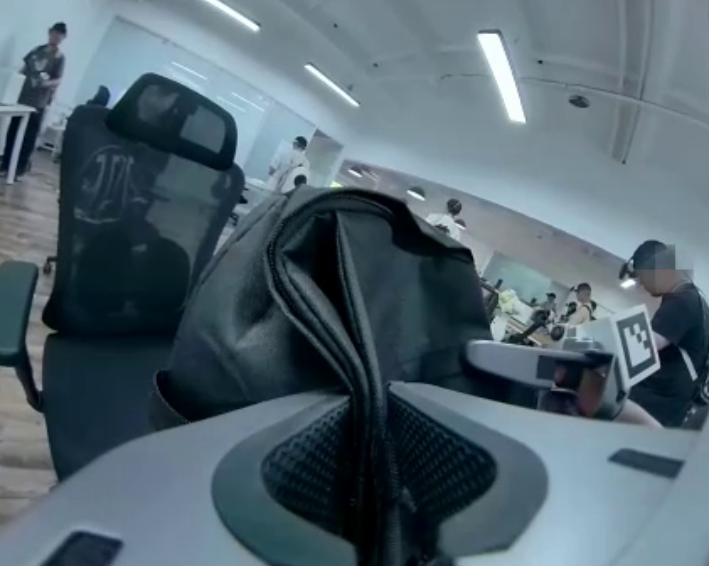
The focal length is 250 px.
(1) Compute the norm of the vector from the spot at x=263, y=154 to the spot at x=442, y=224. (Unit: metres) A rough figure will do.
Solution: 3.8 m
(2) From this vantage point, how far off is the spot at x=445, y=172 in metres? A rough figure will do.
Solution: 3.8 m
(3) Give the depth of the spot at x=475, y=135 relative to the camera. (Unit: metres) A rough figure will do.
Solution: 3.4 m
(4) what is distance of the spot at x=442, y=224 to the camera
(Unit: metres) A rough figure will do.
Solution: 2.7 m
